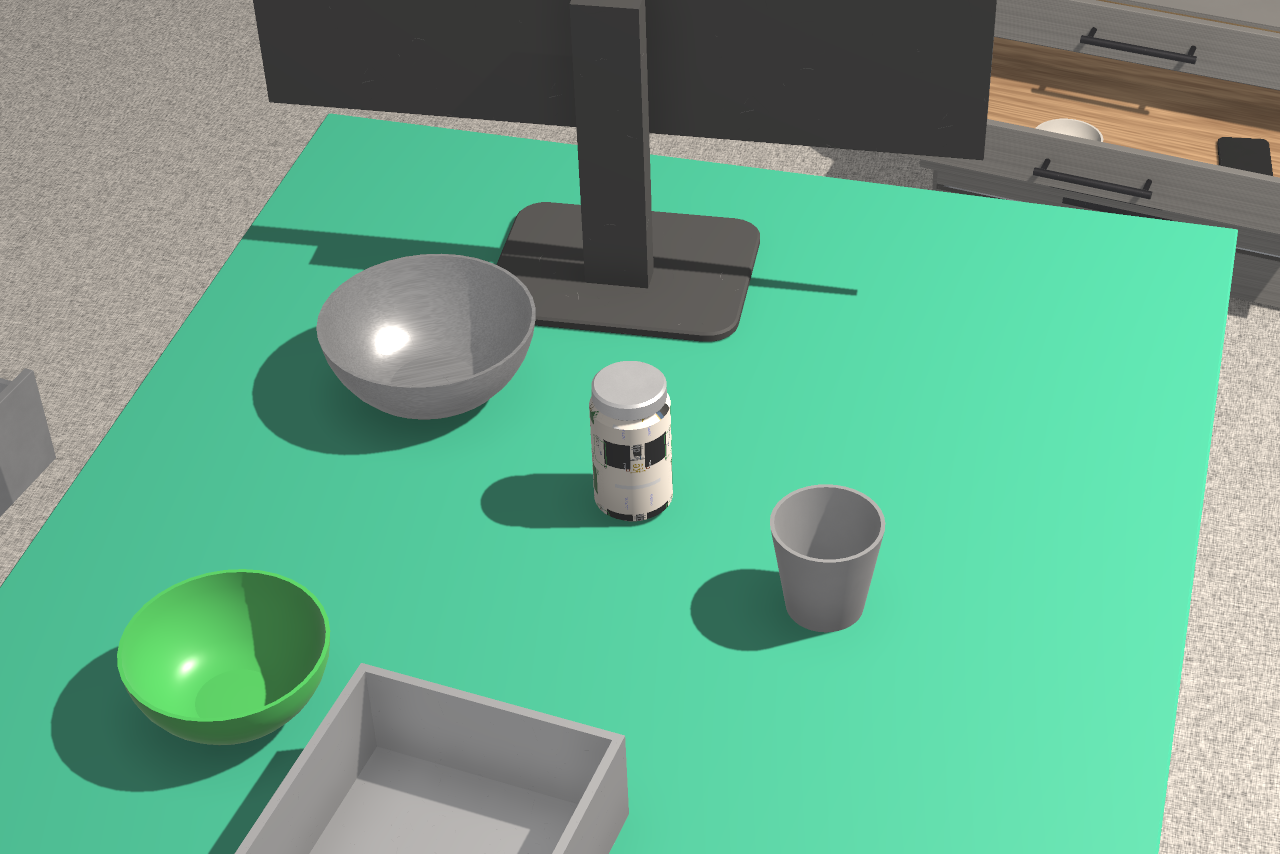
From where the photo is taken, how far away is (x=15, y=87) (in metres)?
3.807

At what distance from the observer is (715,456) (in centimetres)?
177.4

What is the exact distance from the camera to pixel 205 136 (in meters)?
3.674

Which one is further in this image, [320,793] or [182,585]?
[182,585]

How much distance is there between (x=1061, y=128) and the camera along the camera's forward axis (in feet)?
10.116

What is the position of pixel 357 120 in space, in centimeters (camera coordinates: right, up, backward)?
(-27.0, 29.3, -216.2)

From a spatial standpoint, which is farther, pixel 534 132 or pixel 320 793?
pixel 534 132

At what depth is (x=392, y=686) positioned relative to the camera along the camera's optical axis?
1500 millimetres

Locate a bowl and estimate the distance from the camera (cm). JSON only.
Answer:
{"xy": [427, 333], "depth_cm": 188.4}

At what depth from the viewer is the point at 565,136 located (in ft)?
11.950

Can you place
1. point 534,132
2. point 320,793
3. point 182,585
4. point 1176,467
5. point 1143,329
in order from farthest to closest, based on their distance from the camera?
point 534,132, point 1143,329, point 1176,467, point 182,585, point 320,793

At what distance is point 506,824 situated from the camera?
1.493 meters

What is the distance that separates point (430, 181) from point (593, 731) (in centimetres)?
77.1

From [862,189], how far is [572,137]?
5.381 ft

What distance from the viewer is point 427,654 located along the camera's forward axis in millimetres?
1619

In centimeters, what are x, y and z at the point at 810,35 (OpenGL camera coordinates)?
(13.3, 30.6, -176.9)

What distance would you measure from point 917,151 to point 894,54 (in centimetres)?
9.1

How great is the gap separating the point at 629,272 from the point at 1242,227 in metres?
1.418
